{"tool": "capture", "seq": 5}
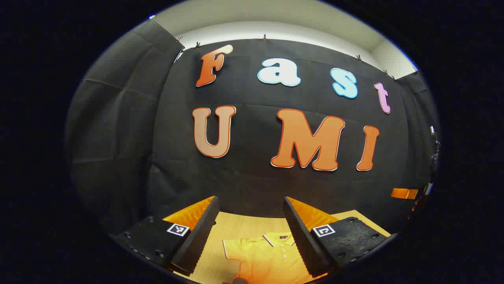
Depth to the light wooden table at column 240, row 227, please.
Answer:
21.6 inches or so.
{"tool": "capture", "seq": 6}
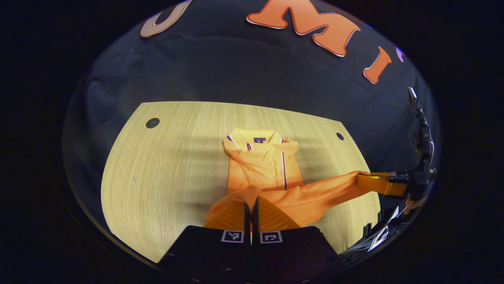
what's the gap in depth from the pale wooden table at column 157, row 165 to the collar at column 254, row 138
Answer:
Approximately 5.2 inches.
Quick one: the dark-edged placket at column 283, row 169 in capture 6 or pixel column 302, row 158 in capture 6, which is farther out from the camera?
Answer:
Pixel column 302, row 158 in capture 6, it's more distant.
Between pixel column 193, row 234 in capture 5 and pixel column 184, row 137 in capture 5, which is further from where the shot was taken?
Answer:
I think pixel column 184, row 137 in capture 5.
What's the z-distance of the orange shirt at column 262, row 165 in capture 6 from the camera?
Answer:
Somewhere near 13.1 inches.
